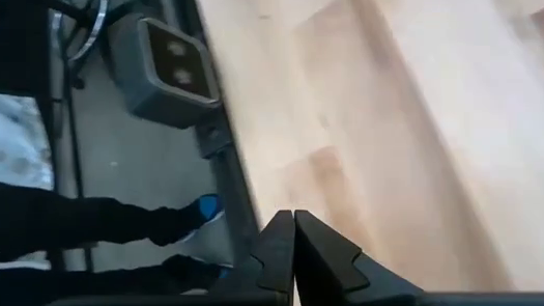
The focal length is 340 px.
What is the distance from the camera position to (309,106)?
0.569 feet

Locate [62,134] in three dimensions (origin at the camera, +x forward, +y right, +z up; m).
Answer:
(1.837, -1.165, 0.104)

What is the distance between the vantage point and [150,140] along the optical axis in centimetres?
144.8

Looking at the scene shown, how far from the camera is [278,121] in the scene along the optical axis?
0.181 metres

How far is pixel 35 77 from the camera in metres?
1.851

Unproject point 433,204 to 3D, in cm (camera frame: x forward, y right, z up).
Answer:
(13.7, 6.6, -2.1)

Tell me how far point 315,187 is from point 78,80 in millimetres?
2025

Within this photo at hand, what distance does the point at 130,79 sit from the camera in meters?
0.165

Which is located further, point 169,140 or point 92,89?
point 92,89

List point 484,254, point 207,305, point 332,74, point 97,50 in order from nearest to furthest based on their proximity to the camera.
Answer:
point 207,305, point 484,254, point 332,74, point 97,50

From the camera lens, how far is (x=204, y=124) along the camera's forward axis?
0.644 ft

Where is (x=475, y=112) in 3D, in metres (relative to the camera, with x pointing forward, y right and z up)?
(0.135, 0.080, 0.016)

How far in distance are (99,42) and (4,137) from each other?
0.664 meters

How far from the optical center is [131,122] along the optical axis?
60.54 inches

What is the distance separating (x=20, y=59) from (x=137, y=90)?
2.144 m

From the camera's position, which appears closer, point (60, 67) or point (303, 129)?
point (303, 129)

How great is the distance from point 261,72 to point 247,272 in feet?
0.475

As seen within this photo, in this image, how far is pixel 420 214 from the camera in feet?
0.456

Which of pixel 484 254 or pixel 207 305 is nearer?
pixel 207 305

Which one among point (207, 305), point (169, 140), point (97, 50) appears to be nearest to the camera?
point (207, 305)

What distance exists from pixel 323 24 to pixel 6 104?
6.730ft

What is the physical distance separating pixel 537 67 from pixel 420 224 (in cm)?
7.2

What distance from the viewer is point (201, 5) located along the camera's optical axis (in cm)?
22.6
